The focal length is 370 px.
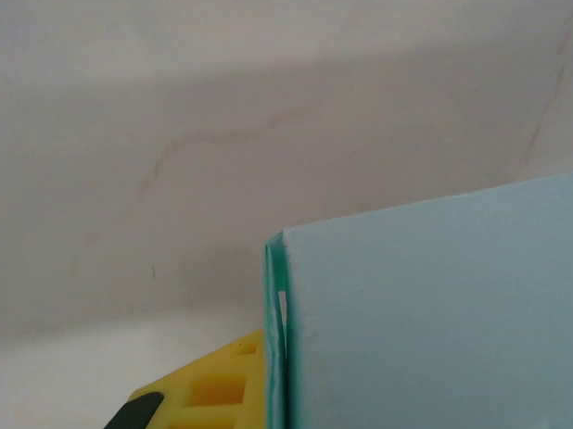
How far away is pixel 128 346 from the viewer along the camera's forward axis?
0.472ft

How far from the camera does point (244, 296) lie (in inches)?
6.10

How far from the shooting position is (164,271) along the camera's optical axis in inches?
5.93

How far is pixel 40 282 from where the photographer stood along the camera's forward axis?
14.2 cm

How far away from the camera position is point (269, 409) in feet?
0.189

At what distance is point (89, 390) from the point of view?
13.9 centimetres

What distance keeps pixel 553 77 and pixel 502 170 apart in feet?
0.224

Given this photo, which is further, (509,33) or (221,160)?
(509,33)

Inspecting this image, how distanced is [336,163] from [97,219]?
0.106 m

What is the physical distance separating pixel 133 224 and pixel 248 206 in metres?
0.048

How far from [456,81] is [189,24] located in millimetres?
137

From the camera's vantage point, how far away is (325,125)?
0.173m

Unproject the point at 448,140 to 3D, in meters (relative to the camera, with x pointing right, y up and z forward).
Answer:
(0.082, 0.038, 0.184)

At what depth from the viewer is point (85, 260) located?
0.146 meters

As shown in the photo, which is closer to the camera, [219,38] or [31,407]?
[31,407]

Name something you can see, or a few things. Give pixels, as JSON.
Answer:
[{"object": "paper box", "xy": [428, 320]}]

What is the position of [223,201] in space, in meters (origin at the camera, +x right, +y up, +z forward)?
(-0.027, 0.006, 0.159)

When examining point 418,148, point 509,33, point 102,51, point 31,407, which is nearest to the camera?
point 31,407
